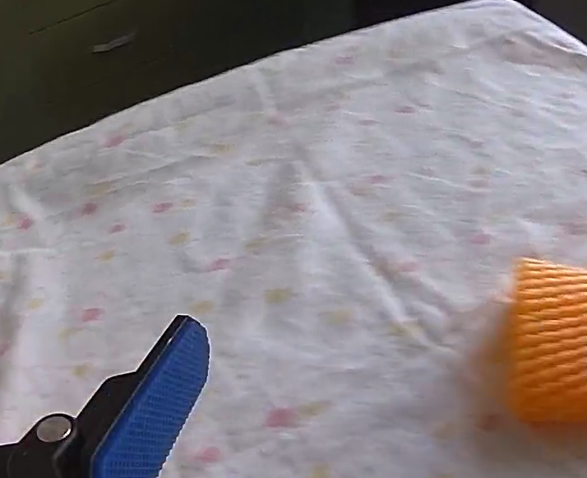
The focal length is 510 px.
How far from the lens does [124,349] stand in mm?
216

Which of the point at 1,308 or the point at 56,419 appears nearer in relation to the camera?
the point at 56,419

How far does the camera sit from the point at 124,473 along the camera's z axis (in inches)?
3.07

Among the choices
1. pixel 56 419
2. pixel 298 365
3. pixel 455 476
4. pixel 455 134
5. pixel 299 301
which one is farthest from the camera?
pixel 455 134

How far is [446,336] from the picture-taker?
20.0 cm

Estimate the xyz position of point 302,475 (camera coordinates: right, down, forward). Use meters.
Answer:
(0.000, 0.084, 0.168)

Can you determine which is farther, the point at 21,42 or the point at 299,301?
the point at 21,42

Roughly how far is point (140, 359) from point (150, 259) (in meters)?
0.060

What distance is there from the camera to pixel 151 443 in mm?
89

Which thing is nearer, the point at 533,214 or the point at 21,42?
the point at 533,214

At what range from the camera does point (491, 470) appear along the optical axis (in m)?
0.157

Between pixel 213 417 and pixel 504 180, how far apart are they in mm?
195

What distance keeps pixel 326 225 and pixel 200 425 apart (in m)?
0.119

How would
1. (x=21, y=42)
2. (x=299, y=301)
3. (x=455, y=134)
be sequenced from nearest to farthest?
1. (x=299, y=301)
2. (x=455, y=134)
3. (x=21, y=42)

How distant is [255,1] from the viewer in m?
1.471

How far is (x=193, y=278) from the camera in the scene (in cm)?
24.2

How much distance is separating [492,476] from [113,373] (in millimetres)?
157

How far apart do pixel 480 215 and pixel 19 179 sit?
0.897ft

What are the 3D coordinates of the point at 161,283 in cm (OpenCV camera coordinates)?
(-6.5, 2.2, 24.2)

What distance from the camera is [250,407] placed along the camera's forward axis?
190 mm

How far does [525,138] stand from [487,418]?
0.627 ft

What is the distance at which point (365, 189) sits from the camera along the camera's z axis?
27.2cm

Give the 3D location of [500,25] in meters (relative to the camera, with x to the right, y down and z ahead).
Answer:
(0.171, -0.181, 0.376)
